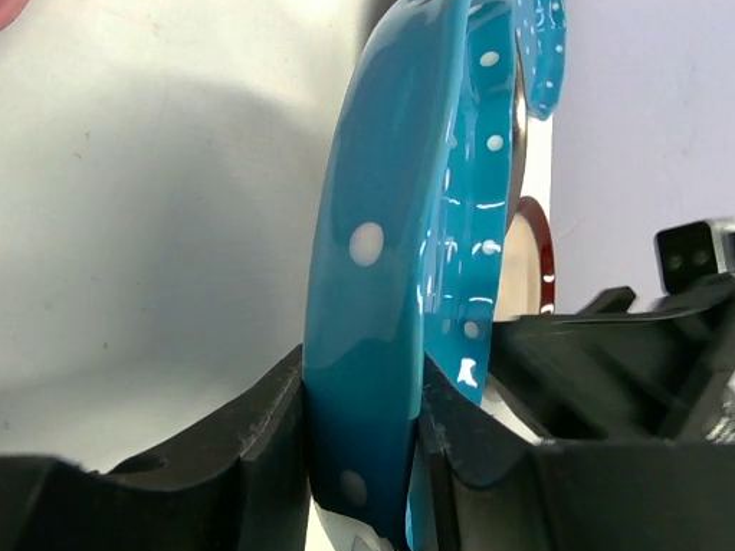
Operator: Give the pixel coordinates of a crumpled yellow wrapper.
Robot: can't see any crumpled yellow wrapper
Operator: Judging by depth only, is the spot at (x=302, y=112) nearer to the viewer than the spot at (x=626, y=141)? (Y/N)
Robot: Y
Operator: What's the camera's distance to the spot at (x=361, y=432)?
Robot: 4.3 inches
